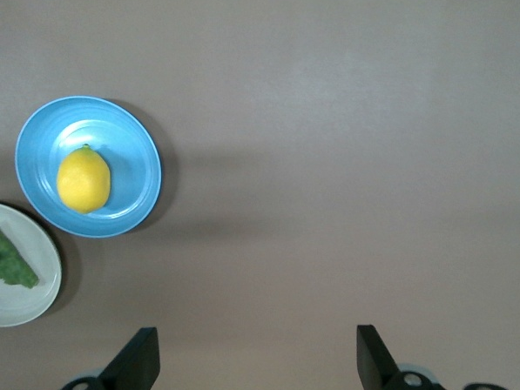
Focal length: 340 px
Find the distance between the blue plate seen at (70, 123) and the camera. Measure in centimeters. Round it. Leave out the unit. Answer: 47
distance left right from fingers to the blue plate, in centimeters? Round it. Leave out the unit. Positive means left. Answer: 28
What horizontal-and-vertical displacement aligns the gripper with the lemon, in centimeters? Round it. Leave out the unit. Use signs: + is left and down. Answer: (24, -7)
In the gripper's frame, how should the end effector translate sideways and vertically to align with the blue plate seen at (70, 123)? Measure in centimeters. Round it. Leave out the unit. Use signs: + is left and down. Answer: (28, -14)
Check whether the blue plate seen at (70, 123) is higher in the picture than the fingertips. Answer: yes
